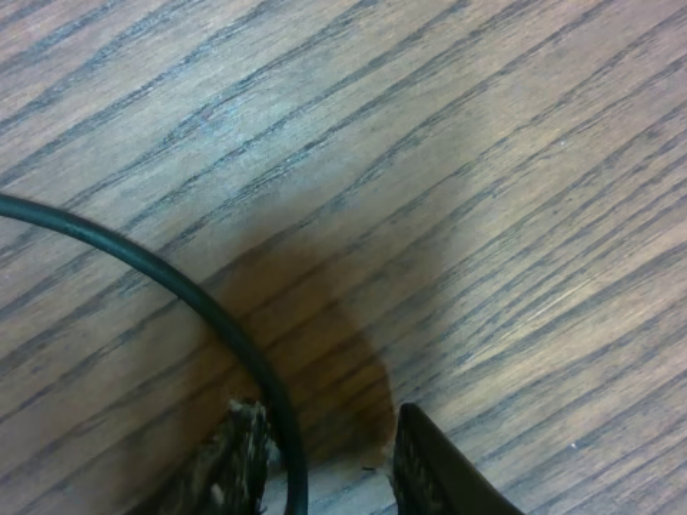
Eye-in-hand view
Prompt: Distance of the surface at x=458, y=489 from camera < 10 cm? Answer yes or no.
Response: yes

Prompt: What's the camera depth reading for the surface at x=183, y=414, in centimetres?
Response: 9.5 cm

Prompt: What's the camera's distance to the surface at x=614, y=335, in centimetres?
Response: 10.8 cm

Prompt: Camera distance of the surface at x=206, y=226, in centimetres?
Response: 9.4 cm

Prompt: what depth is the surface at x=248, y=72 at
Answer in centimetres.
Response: 9.5 cm

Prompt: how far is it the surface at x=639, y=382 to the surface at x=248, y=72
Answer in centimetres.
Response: 11.2 cm

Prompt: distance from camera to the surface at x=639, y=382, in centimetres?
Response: 10.9 cm

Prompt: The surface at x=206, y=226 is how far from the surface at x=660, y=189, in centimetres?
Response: 10.2 cm

